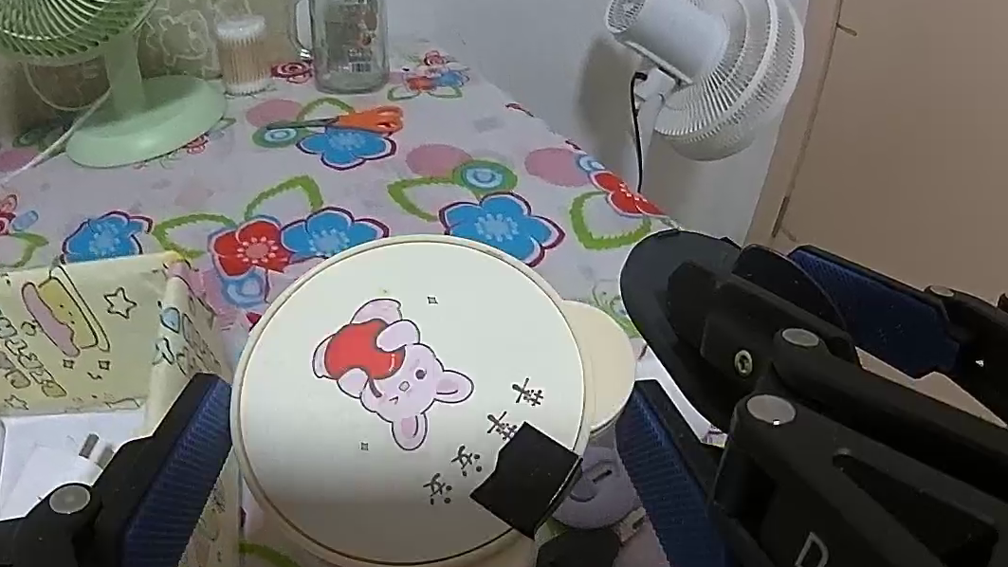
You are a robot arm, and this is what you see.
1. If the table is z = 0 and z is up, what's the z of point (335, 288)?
About 150 mm
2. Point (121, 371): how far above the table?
About 41 mm
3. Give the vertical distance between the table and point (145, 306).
About 76 mm
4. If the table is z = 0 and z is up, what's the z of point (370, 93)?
About 0 mm
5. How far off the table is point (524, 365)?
About 148 mm
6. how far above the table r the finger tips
About 130 mm
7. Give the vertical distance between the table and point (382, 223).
About 0 mm
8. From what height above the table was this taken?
About 235 mm
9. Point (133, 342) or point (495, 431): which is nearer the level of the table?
Point (133, 342)
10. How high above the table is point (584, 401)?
About 147 mm
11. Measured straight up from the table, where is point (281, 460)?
About 138 mm
